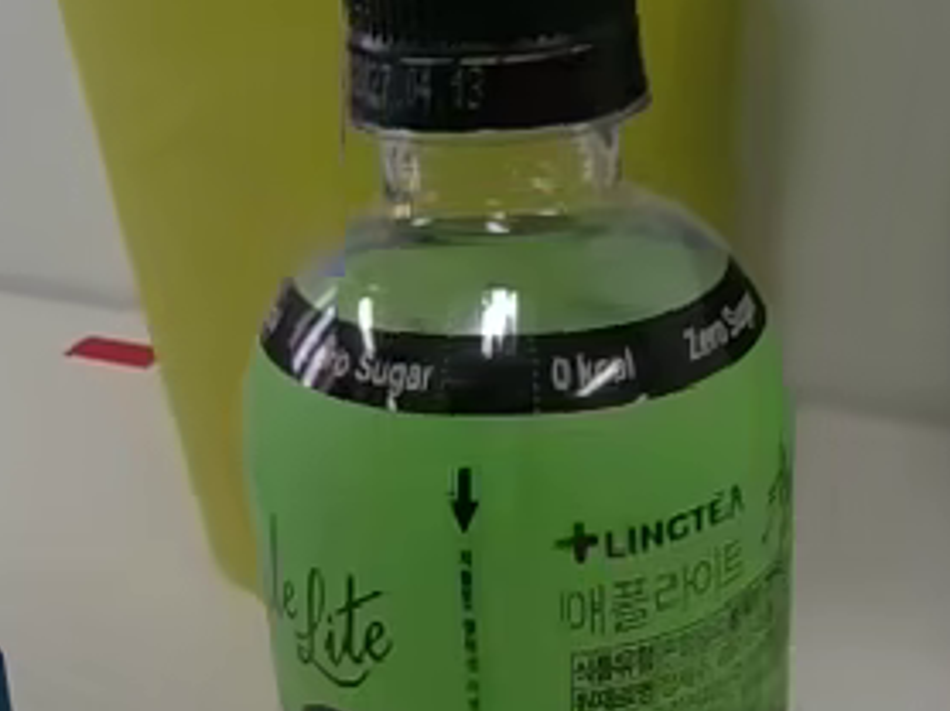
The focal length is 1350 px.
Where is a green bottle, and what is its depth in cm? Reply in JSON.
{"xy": [524, 507], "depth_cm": 12.7}
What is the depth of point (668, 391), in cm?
13.0
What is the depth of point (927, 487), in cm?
41.7
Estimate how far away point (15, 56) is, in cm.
57.4
